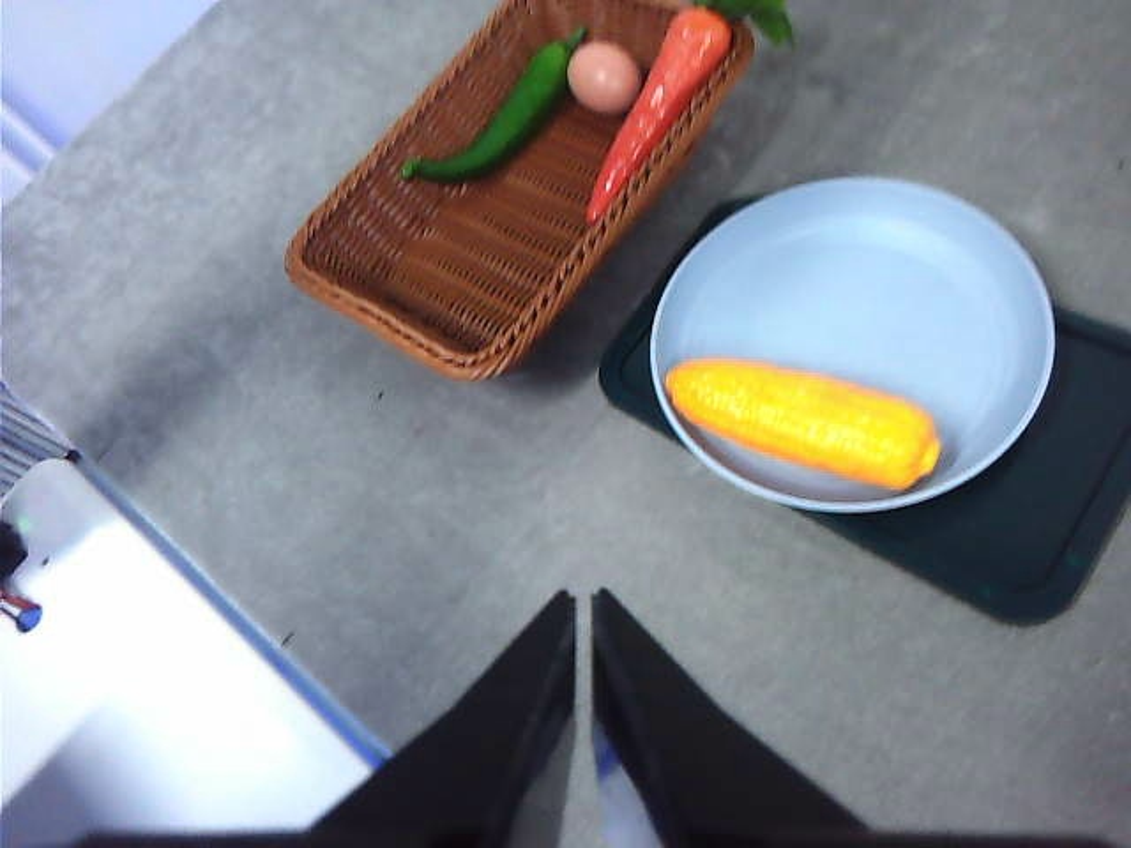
**For a two-finger grasp, how wide is the orange-yellow corn (mm)?**
45 mm

**What would the orange-yellow corn measure tip to tip (mm)?**
It measures roughly 136 mm.

**Say how far the black tray at pixel 1011,539 is from the basket at pixel 462,272. Give it in mm.**
Estimated: 359 mm.

**The green pepper — depth (mm)?**
That's 555 mm.

**From the camera, how far is the orange-yellow corn (mm)?**
Around 378 mm.

**Please estimate how far the light blue plate at pixel 870,281 lies from the green pepper at pixel 539,87. Give it in mm.**
Approximately 266 mm.

